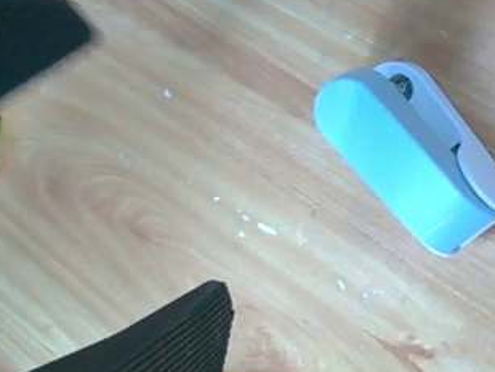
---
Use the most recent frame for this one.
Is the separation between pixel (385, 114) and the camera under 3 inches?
no
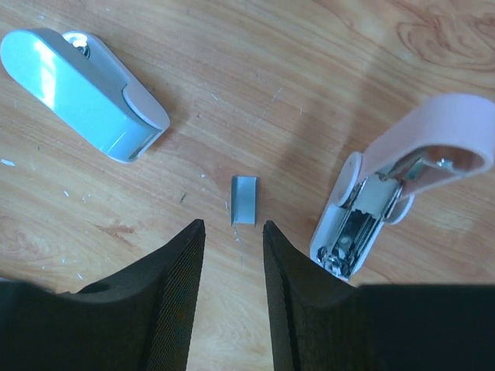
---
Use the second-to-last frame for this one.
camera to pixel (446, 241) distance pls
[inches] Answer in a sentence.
Measured from the camera, pixel (446, 241) is 8.0 inches away.
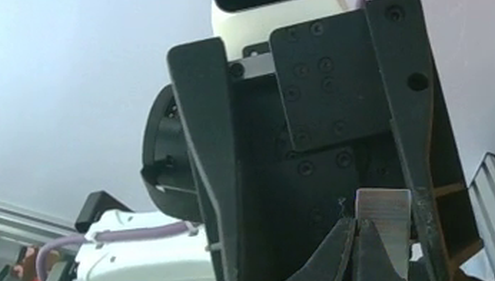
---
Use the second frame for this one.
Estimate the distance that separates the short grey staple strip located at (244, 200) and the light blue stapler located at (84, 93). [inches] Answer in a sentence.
Between the short grey staple strip located at (244, 200) and the light blue stapler located at (84, 93), the distance is 3.5 inches.
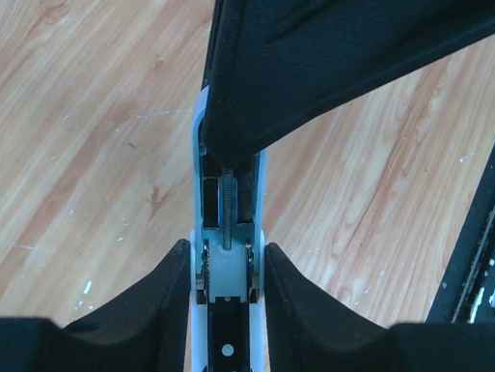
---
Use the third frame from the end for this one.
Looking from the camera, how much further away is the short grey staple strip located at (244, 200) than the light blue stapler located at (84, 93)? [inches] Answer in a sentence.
Subtracting the depth of the light blue stapler located at (84, 93) from that of the short grey staple strip located at (244, 200) gives 1.6 inches.
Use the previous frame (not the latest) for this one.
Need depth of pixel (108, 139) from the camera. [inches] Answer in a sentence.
The z-distance from the camera to pixel (108, 139) is 31.7 inches.
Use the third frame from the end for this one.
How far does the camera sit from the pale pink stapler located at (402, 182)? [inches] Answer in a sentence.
The estimated depth of the pale pink stapler located at (402, 182) from the camera is 5.5 inches.
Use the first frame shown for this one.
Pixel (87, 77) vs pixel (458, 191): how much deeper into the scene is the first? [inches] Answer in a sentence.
Taking pixel (458, 191) as the reference, pixel (87, 77) is farther away by 5.3 inches.
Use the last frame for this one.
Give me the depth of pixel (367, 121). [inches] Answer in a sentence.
Pixel (367, 121) sits 13.0 inches from the camera.
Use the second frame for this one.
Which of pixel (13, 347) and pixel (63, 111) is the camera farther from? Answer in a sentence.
Of pixel (13, 347) and pixel (63, 111), the one farther from the camera is pixel (63, 111).
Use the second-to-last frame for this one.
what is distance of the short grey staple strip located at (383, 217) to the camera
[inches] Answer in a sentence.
The camera is separated from the short grey staple strip located at (383, 217) by 5.5 inches.
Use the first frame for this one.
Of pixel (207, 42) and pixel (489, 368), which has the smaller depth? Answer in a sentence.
Of pixel (207, 42) and pixel (489, 368), the camera is closer to pixel (489, 368).
